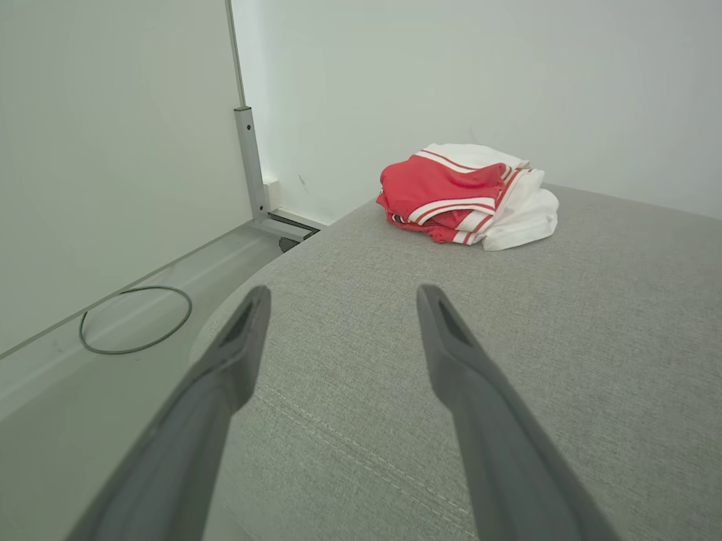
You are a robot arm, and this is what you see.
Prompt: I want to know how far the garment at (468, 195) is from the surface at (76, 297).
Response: They're about 73.5 cm apart.

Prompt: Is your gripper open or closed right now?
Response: It's open.

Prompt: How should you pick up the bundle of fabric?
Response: Pinch a fold and lift gently.

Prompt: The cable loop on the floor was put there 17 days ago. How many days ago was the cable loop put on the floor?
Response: 17 days ago.

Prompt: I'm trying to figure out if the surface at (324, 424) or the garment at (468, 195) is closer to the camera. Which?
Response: The closer one is the surface at (324, 424).

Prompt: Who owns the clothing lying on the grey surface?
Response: I can't tell who owns it from the photo.

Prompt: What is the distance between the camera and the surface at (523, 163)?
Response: Estimated at 44.1 cm.

